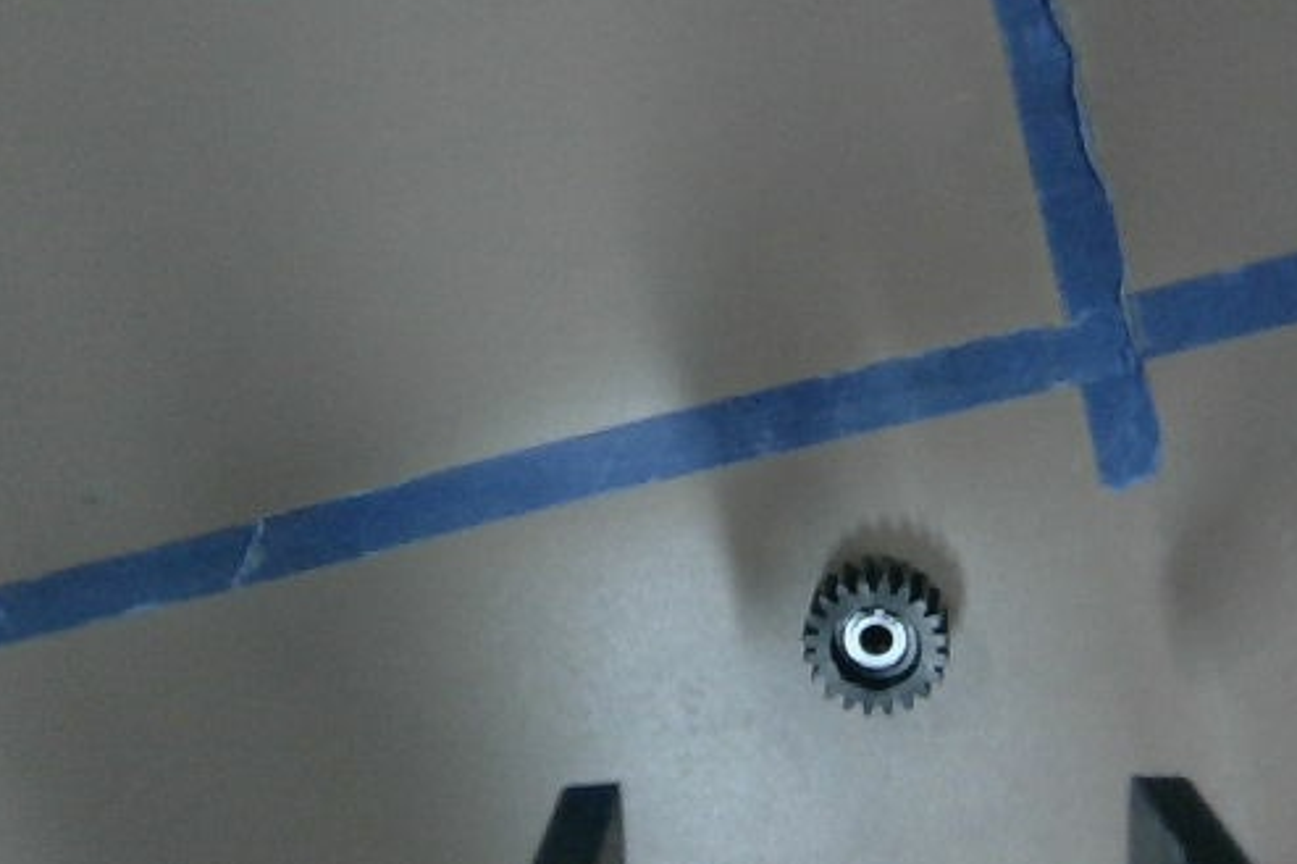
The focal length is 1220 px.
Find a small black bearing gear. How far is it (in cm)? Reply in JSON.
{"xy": [878, 649], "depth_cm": 18.8}
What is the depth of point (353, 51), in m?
0.18
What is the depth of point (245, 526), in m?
0.20
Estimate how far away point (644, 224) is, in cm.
18.4
